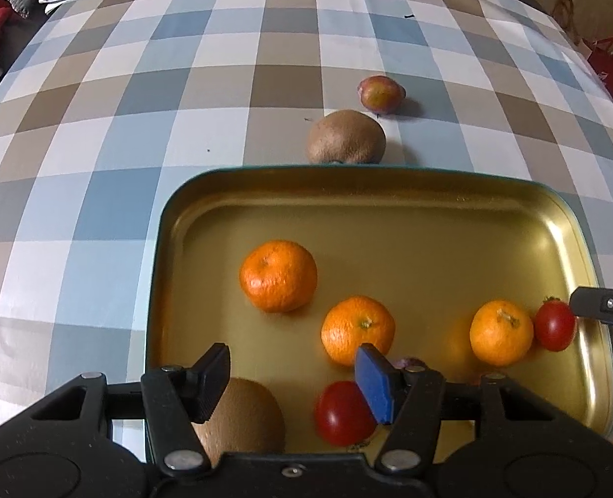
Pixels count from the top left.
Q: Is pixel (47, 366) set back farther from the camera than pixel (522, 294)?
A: No.
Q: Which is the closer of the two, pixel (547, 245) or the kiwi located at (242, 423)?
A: The kiwi located at (242, 423).
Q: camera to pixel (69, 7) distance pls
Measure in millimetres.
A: 410 mm.
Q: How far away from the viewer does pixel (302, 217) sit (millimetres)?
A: 255 mm.
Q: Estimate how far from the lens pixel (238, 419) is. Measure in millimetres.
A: 160 mm.
